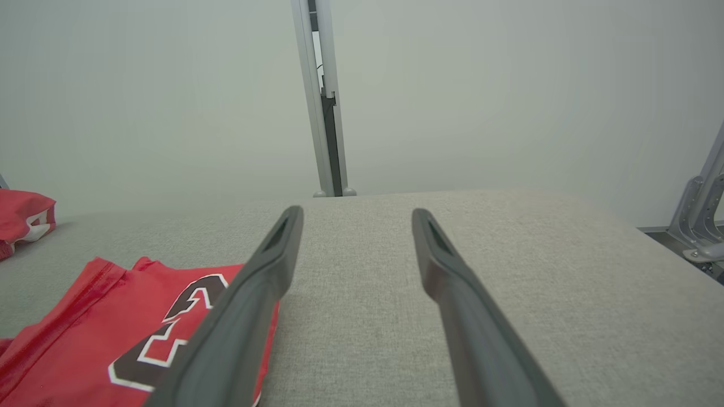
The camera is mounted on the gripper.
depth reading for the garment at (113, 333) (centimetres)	18.9
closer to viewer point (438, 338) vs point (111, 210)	point (438, 338)
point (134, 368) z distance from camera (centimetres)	15.2
